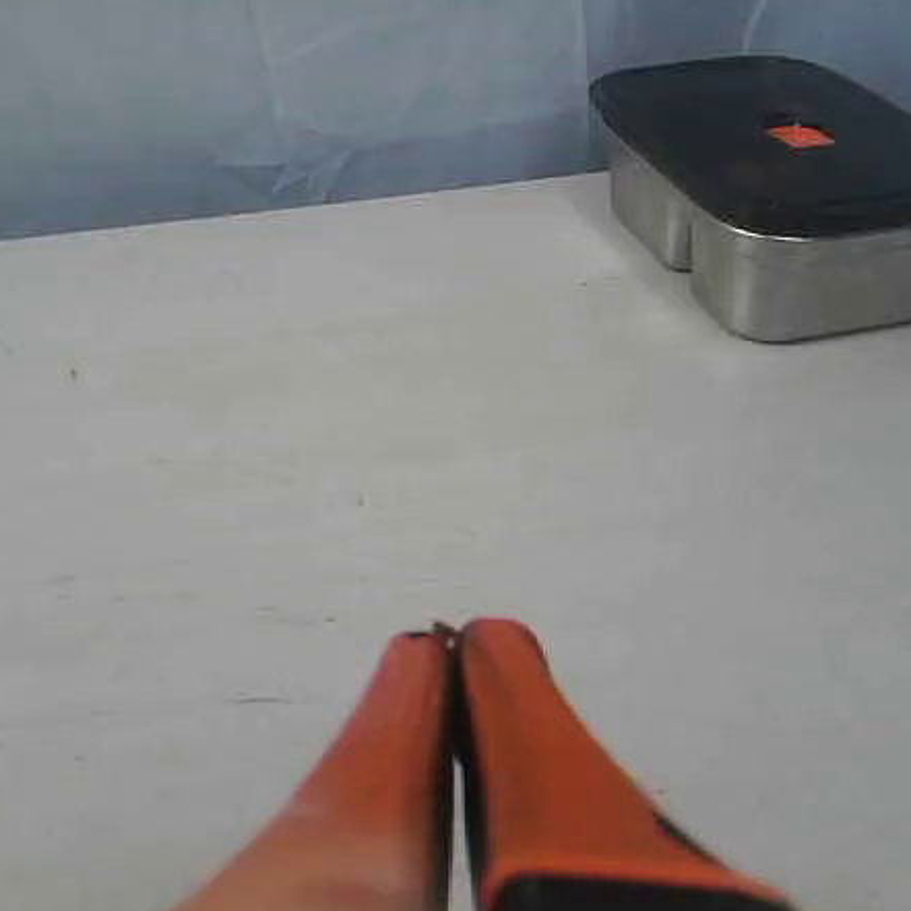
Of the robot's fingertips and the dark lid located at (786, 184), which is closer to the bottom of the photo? the robot's fingertips
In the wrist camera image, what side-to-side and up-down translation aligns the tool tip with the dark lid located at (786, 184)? 0.164 m to the right; 0.012 m up
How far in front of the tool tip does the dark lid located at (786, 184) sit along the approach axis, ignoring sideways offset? 0.403 m
